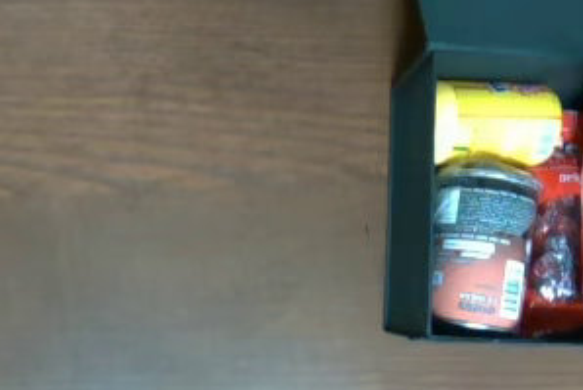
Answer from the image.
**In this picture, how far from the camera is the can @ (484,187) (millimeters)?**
405 mm

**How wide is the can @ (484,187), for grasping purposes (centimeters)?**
5.8 cm

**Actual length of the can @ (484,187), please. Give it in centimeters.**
11.1 cm

